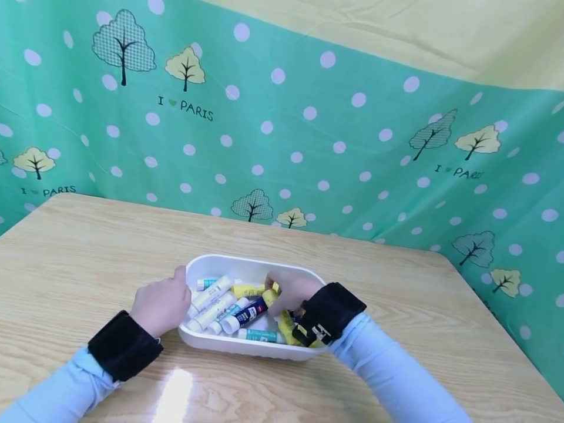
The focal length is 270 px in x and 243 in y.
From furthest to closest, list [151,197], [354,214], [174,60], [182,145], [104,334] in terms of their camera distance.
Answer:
[354,214] > [151,197] > [182,145] > [174,60] > [104,334]

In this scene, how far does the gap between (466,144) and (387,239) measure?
29.2cm

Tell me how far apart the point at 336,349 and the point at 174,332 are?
235 mm

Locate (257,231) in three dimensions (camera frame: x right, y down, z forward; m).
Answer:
(-0.061, 0.054, 0.664)

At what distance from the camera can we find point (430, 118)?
55.1cm

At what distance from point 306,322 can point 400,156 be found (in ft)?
1.43

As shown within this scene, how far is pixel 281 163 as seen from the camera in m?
0.60

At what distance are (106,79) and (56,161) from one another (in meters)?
0.26

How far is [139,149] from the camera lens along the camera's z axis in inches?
22.06

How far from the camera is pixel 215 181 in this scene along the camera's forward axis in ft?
2.00

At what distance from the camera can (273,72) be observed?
19.47 inches

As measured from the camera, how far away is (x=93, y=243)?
50.3 centimetres

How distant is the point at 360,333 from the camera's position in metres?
0.32

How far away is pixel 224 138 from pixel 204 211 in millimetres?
208

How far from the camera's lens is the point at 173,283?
0.37m

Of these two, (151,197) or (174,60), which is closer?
(174,60)

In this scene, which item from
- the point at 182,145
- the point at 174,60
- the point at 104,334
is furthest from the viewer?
the point at 182,145

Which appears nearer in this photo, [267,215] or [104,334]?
[104,334]

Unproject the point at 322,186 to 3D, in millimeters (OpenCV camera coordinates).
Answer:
(91, -64, 639)

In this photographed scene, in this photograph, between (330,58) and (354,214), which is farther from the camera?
(354,214)

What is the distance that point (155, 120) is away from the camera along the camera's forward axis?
53.3 centimetres

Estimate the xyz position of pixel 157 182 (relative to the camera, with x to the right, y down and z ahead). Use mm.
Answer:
(-288, -75, 606)

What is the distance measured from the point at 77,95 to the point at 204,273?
461 millimetres
